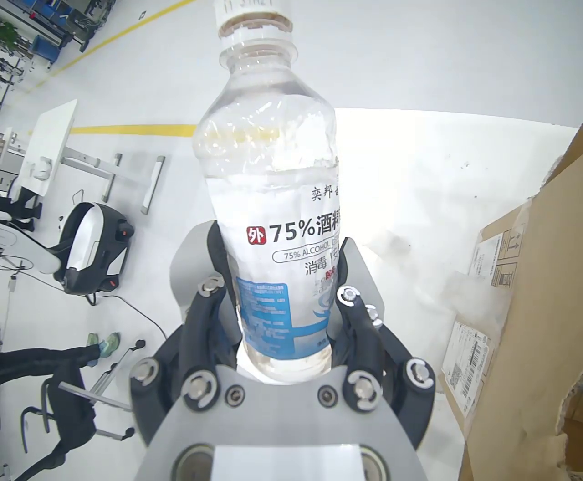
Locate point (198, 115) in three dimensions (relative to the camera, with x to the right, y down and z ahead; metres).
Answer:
(-0.631, -0.937, 1.564)

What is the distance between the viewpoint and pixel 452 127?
0.353 meters

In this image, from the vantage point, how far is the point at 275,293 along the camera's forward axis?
99mm

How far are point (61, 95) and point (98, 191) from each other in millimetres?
2720

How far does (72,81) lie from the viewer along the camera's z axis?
2.971 m

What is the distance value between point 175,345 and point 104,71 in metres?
3.882

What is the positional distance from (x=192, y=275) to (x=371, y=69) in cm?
139.1

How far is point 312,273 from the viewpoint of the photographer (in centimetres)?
9.8

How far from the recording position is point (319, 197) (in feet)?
0.296

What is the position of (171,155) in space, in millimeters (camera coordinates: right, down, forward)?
(-867, -670, 1636)

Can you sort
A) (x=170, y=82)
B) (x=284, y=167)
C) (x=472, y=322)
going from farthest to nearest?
(x=170, y=82), (x=472, y=322), (x=284, y=167)

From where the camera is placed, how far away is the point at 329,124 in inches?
3.45

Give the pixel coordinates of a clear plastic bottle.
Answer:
(273,174)

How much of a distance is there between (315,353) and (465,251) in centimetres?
33.9

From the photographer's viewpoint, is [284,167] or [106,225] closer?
[284,167]

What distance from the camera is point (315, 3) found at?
125.2 cm

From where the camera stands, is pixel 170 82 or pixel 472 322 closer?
pixel 472 322

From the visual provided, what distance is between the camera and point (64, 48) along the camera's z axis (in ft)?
11.649
